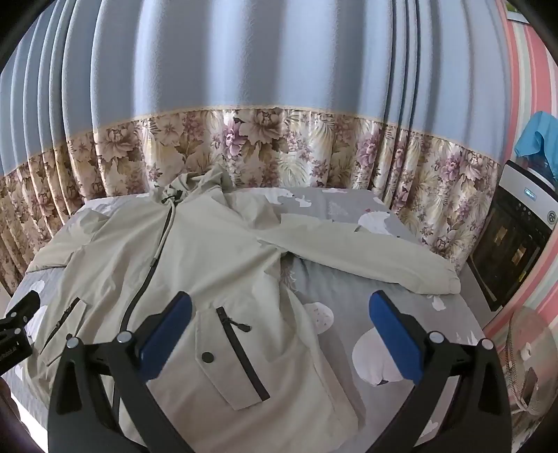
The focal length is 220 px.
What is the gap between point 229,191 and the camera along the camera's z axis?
0.608m

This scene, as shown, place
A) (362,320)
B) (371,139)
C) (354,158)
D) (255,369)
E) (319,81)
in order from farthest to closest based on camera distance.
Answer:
(354,158) → (371,139) → (319,81) → (362,320) → (255,369)

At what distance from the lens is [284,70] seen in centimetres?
51.6

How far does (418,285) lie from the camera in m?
0.328

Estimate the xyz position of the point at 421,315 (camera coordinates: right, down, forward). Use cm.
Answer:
(23.3, 14.2, 27.4)

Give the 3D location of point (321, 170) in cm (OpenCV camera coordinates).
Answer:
(13.1, -18.3, 65.0)

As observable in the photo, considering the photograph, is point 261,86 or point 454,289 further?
point 261,86

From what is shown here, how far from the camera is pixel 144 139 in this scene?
51.1cm

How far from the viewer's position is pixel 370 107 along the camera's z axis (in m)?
0.554

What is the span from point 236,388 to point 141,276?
254 mm

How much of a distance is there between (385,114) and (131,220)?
30.26 inches

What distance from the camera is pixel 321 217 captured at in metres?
0.507

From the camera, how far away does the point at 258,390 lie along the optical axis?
0.183 meters

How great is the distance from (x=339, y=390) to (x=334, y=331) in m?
0.090

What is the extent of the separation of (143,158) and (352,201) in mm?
703

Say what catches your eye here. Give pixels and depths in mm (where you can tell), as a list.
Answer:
- black appliance (509, 237)
- fan (526, 355)
- grey sheet (348, 303): 304 mm

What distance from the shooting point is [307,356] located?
0.683 feet

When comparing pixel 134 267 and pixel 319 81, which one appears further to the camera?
pixel 319 81
